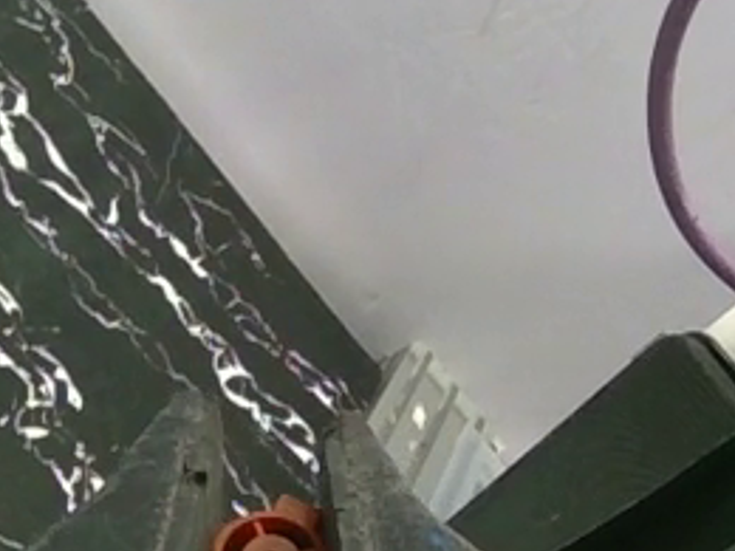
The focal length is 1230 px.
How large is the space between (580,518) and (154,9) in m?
0.594

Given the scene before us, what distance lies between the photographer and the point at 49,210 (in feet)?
2.014

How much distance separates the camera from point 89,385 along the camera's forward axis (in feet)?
1.893

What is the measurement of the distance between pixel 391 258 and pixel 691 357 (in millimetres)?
564

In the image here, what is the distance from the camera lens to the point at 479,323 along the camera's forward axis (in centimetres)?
78.6

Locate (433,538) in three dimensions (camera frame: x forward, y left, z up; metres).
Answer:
(0.100, -0.005, -0.021)

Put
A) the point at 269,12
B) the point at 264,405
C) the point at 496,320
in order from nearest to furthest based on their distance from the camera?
the point at 264,405, the point at 269,12, the point at 496,320

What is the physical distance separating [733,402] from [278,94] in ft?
1.852

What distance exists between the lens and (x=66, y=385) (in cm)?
56.6

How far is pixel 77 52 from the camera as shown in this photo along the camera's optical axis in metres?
0.697

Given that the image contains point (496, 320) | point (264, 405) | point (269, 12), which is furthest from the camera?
point (496, 320)

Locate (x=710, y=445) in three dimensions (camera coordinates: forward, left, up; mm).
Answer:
(211, -58, -29)

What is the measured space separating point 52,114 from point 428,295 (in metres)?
0.268

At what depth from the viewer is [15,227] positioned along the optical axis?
23.26 inches

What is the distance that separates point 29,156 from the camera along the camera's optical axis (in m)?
0.622

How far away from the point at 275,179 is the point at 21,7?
0.187m

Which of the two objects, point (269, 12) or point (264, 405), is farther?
point (269, 12)

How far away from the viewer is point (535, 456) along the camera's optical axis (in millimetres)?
219

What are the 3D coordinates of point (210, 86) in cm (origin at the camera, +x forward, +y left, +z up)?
(75.4, 9.8, 11.7)

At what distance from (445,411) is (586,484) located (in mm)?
593

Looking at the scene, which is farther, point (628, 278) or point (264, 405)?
point (628, 278)

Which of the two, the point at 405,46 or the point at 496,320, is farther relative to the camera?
the point at 496,320

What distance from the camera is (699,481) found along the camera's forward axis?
0.704 ft
